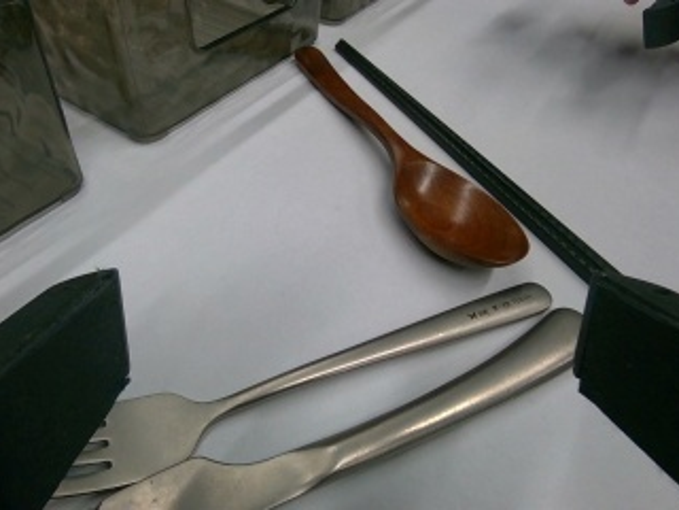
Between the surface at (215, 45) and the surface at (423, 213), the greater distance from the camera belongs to the surface at (215, 45).
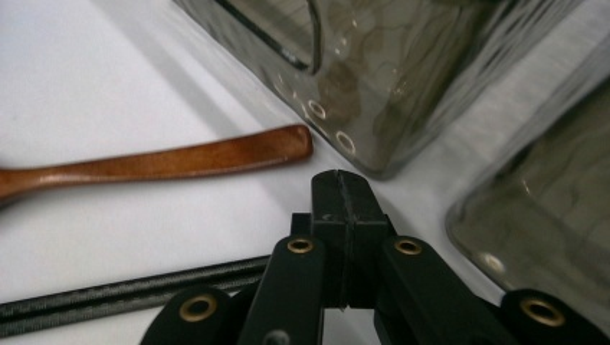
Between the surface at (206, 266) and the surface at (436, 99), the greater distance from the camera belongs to the surface at (206, 266).
